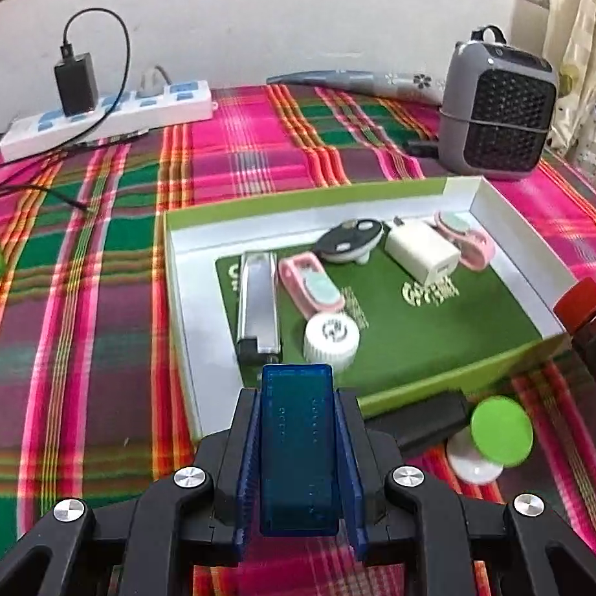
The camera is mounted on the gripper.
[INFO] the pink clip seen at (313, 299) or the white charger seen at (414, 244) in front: The pink clip
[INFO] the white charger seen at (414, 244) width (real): 1.9 inches
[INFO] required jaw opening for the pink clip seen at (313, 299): 0.9 inches
